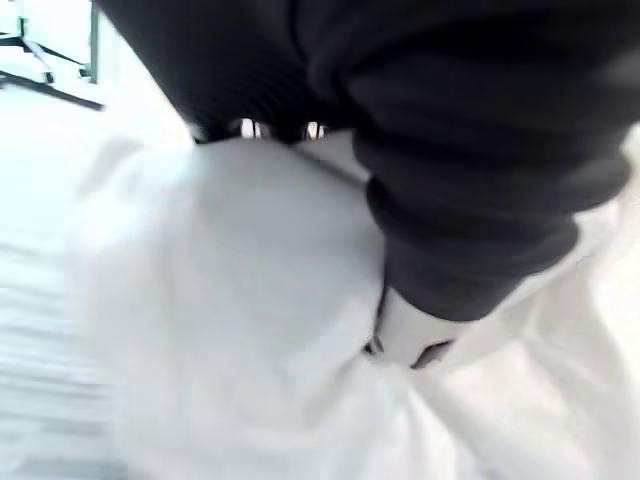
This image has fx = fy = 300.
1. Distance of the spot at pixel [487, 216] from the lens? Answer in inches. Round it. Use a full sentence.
The distance between the lens and the spot at pixel [487, 216] is 3 inches.
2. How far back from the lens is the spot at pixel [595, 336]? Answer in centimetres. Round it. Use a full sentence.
The range from the camera to the spot at pixel [595, 336] is 15 centimetres.
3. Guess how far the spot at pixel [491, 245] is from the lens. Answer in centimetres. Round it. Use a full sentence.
In camera coordinates, the spot at pixel [491, 245] has a depth of 8 centimetres.
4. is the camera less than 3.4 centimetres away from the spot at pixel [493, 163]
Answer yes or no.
No.
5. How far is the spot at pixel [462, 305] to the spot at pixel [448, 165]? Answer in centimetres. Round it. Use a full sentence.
In the real scene, the spot at pixel [462, 305] and the spot at pixel [448, 165] are separated by 5 centimetres, point to point.
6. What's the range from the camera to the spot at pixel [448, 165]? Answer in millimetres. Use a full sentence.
The z-distance from the camera to the spot at pixel [448, 165] is 69 millimetres.
